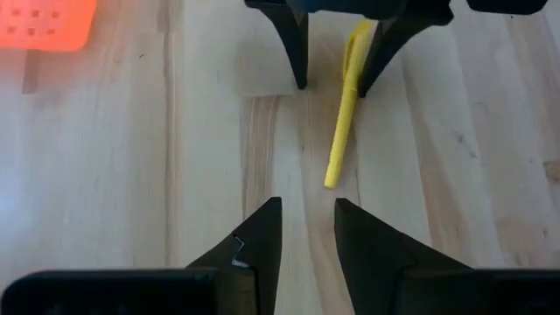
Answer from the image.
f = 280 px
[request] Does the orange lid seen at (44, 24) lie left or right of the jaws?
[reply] Left, judging by the image.
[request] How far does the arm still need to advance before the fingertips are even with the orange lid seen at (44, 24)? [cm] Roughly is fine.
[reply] It's 18 cm.
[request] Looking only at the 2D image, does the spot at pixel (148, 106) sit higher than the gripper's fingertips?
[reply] Yes.
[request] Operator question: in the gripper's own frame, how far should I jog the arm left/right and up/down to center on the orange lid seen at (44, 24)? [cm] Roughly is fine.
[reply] You'd move 22 cm left and 8 cm up.
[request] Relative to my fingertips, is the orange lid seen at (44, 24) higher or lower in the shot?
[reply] In the shot, the orange lid seen at (44, 24) appears higher than the fingertips.
